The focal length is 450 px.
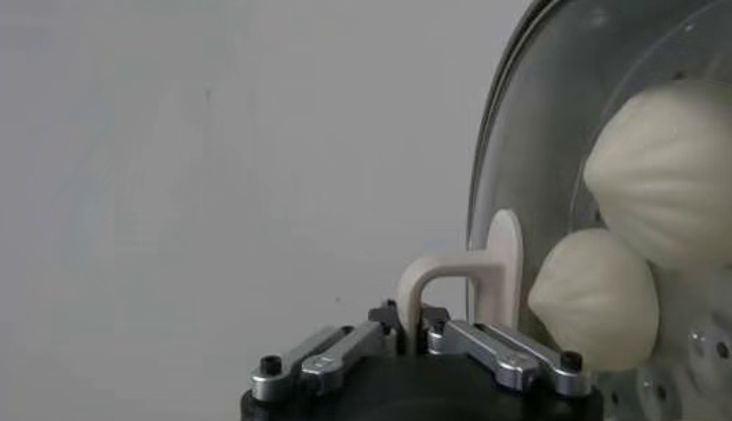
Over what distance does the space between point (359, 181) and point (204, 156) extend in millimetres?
171

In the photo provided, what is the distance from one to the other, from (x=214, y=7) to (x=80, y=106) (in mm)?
181

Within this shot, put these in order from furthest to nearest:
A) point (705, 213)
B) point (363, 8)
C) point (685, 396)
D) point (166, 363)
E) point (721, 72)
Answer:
point (166, 363)
point (363, 8)
point (685, 396)
point (721, 72)
point (705, 213)

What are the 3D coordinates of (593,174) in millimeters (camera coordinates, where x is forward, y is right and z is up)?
(187, 96, 15)

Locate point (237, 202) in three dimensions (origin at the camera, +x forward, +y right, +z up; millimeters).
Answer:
(503, -140, 9)

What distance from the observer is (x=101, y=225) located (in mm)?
508

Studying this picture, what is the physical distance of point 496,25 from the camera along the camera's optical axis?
1.606 ft

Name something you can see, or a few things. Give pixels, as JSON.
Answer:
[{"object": "glass cover", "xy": [545, 101]}]

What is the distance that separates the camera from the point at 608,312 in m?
0.223

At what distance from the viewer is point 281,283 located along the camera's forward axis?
510 millimetres

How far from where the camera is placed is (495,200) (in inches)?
12.00

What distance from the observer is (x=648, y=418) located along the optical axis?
23.2 cm

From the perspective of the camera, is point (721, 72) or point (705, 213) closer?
point (705, 213)

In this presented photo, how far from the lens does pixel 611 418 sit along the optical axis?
0.267 metres

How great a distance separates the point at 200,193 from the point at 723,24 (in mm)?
465

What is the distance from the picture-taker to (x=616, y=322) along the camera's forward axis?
222 millimetres

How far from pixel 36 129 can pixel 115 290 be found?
194mm

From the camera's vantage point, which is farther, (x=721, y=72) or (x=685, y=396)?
(x=685, y=396)
